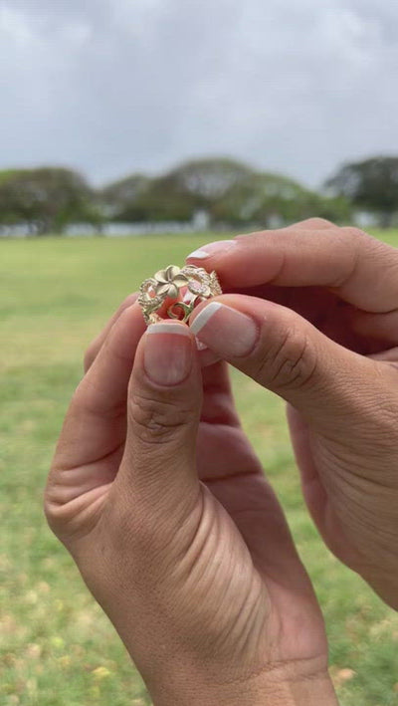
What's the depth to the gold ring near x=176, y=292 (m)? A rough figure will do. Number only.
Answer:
0.26
